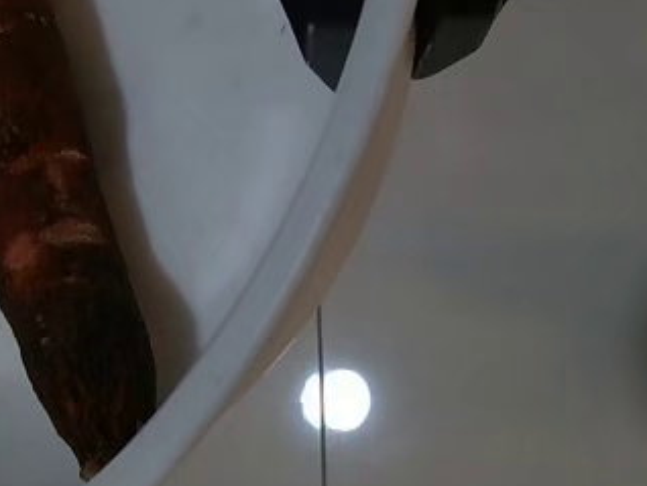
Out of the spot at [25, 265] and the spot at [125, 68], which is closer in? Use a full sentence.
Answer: Between the spot at [25, 265] and the spot at [125, 68], the lens is nearest to the spot at [25, 265].
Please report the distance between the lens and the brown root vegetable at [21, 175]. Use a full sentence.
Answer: From the lens, the brown root vegetable at [21, 175] is about 0.116 m away.
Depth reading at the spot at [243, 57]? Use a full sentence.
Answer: From the lens, the spot at [243, 57] is about 0.122 m away.
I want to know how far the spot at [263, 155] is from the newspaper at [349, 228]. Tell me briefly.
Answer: I can't spot any newspaper.
